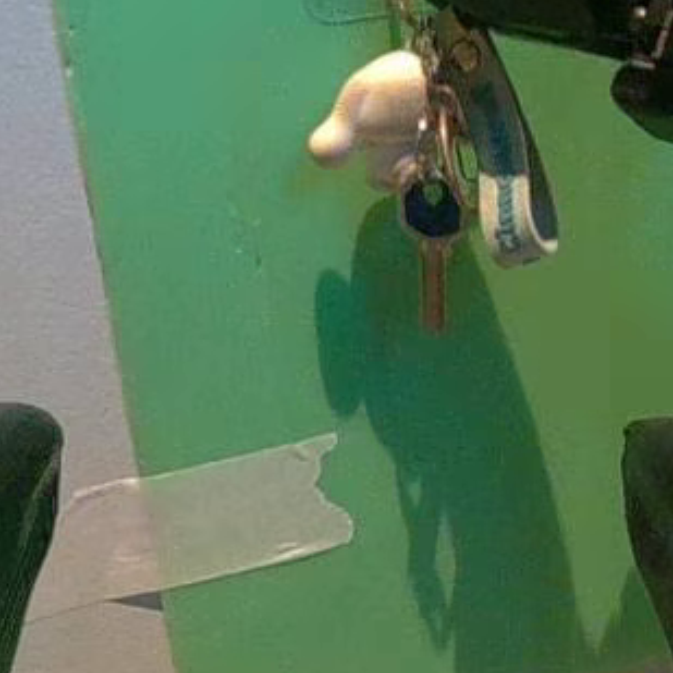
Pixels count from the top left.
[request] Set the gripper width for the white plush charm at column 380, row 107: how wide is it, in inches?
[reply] 1.0
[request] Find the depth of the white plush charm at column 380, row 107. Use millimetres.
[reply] 241
